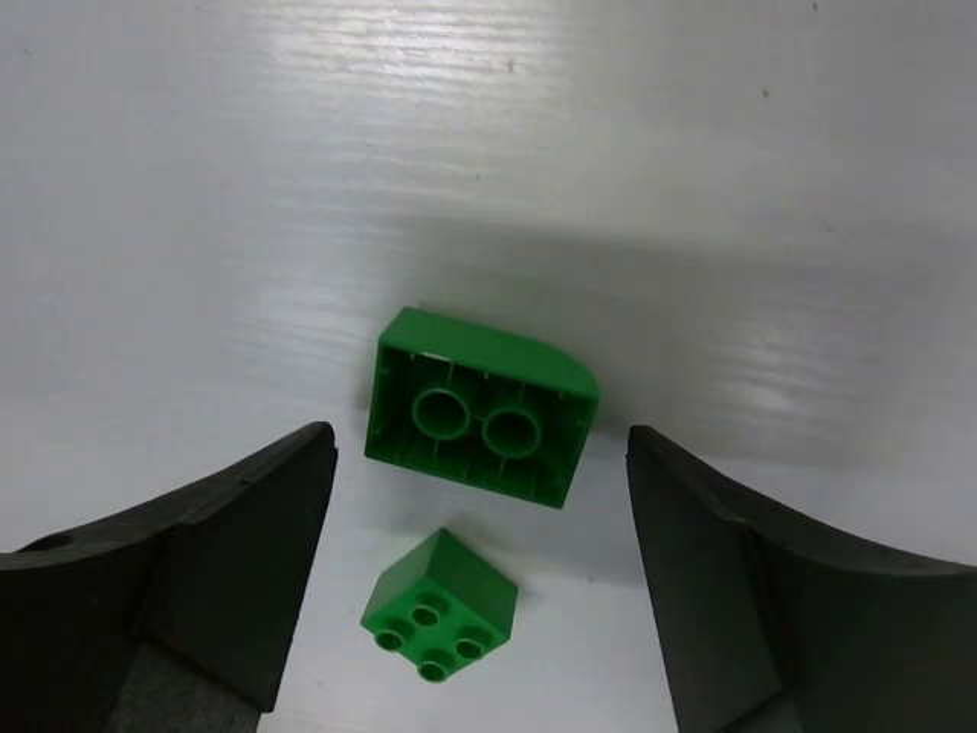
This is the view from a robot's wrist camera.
1. Which is closer to the camera if you compare the green lego at <480, 405> and the small green brick at <443, 607>? Answer in a sentence.
It's the green lego.
2. Edge to edge, how wide is the green lego at <480, 405>, in millimetres? Tell me briefly.
46 millimetres or so.
3. Estimate the small green brick at <443, 607>'s real width, not how big it looks in the image. (in millimetres) Tell me briefly.
39 millimetres wide.
4. Based on this photo, what's the distance between the green lego at <480, 405> and the small green brick at <443, 607>, in millimetres? Tell me briefly.
~64 millimetres
